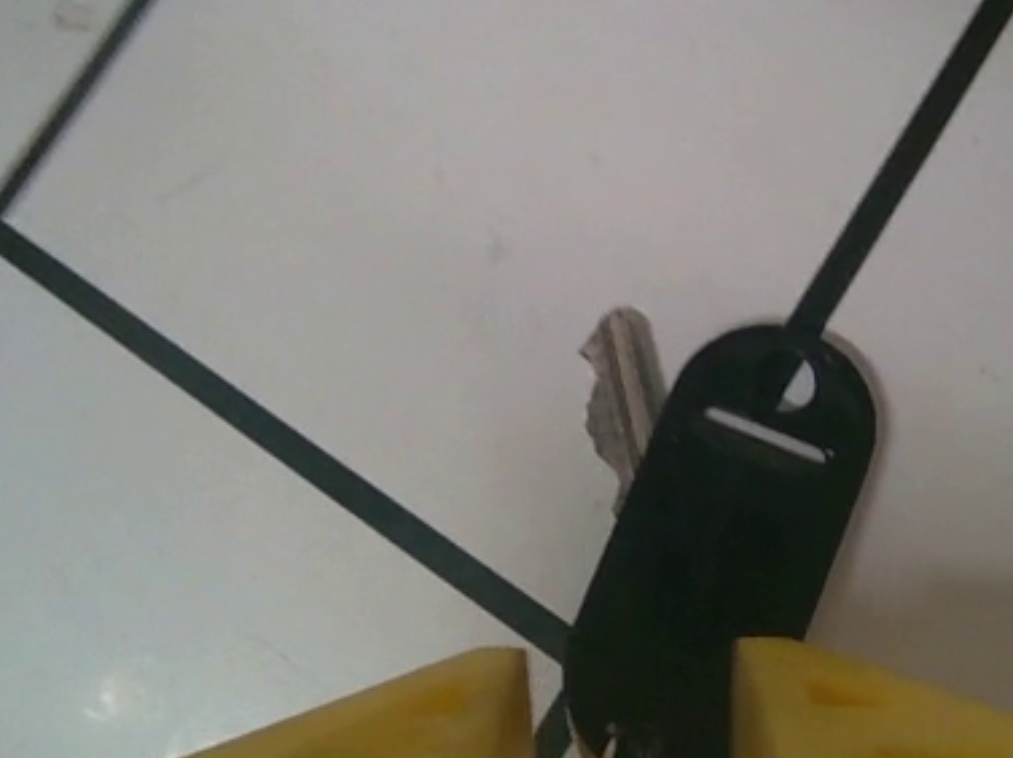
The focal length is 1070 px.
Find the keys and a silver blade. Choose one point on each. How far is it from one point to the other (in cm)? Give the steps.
Keys: at (732, 528), depth ≈ 11.1 cm
Silver blade: at (619, 391), depth ≈ 11.8 cm
Gap in the image plane ≈ 1.8 cm
Depth gap = 11.8 - 11.1 = 0.7 cm
Straight-line distance = sqrt(gap in the image plane^2 + depth gap^2) = sqrt(1.8^2 + 0.7^2) = 1.9 cm
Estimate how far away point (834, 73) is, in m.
0.121
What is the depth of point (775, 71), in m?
0.123
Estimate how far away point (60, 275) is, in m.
0.137
